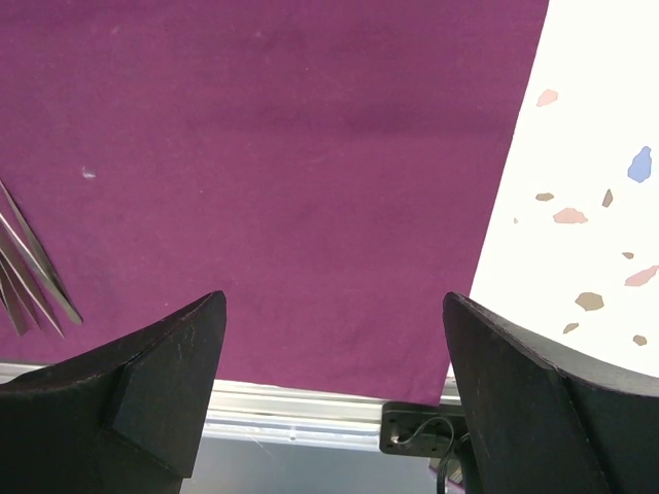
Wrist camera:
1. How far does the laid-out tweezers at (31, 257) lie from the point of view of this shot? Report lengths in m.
0.295
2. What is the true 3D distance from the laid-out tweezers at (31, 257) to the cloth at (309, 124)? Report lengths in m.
0.235
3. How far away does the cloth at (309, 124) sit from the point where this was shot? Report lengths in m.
0.224
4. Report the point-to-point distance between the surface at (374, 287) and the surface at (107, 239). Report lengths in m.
0.190
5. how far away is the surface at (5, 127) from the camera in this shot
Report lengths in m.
0.241
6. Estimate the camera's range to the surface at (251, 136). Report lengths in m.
0.231
